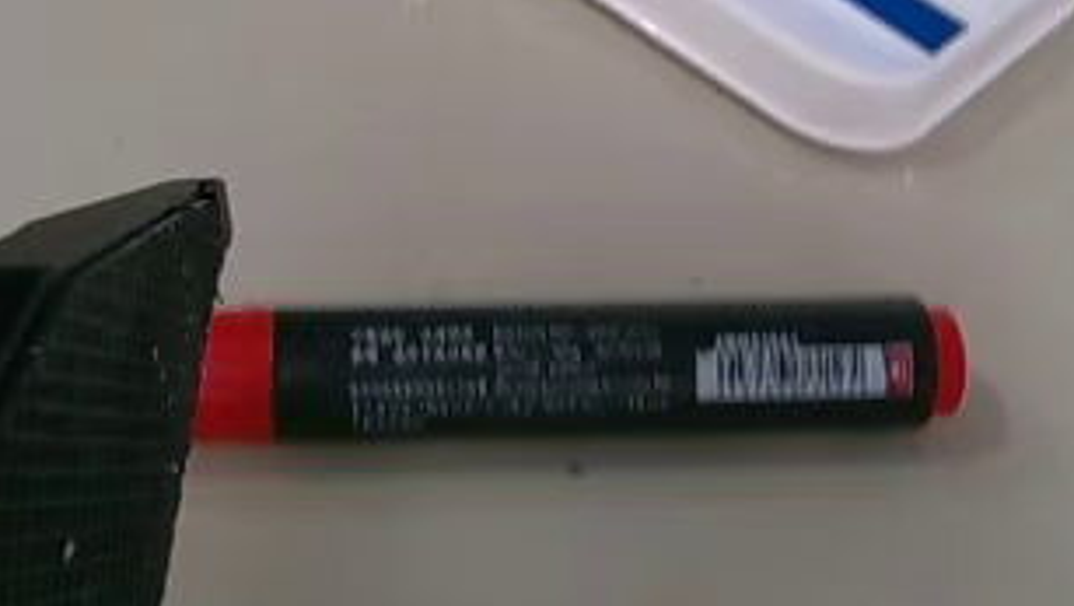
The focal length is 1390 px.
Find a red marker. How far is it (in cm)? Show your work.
Location: (771, 366)
Edge pixels: (581, 311), (583, 437)
Apparent span = sqrt((583 - 581)^2 + (437 - 311)^2) = 126 px
Physical span ≈ 1.7 cm
Depth = focal length * physical span / apparent span = 1390 * 1.7 / 126 = 18.8 cm
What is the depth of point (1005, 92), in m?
0.261
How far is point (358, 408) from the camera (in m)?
0.183
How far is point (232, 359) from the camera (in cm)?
18.1
